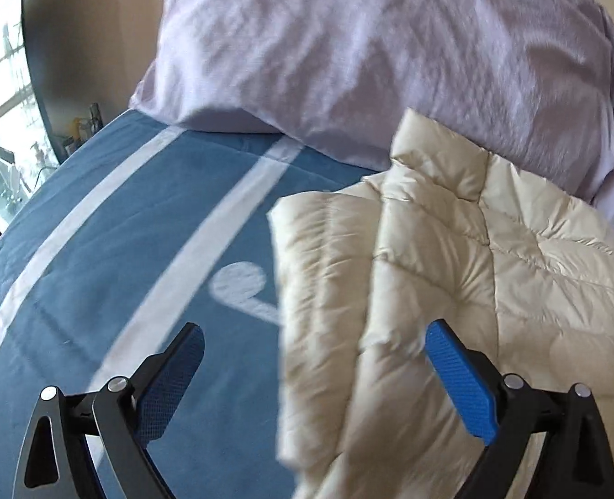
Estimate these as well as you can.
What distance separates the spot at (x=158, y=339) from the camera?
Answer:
About 13.1 centimeters from the camera.
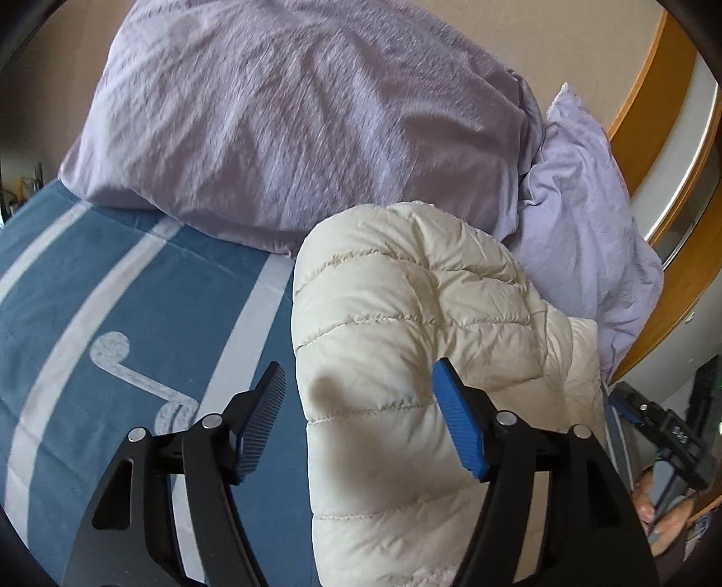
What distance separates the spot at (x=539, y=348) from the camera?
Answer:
About 20.3 centimeters from the camera.
